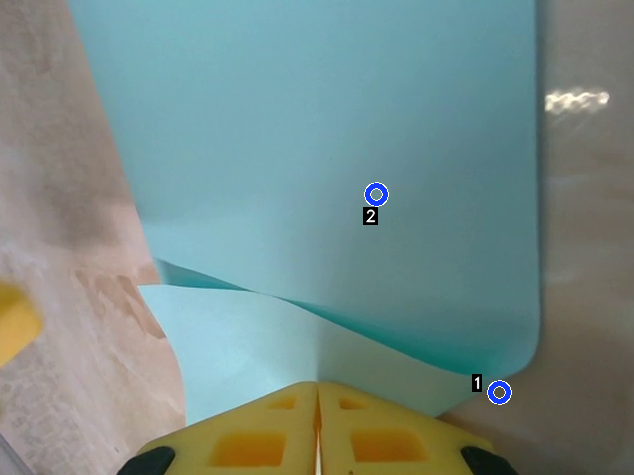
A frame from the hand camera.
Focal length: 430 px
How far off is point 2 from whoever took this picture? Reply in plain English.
Looks like 2.7 in.

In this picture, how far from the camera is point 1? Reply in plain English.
Estimated at 2.6 in.

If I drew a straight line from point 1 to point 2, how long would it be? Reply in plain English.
1.4 in or so.

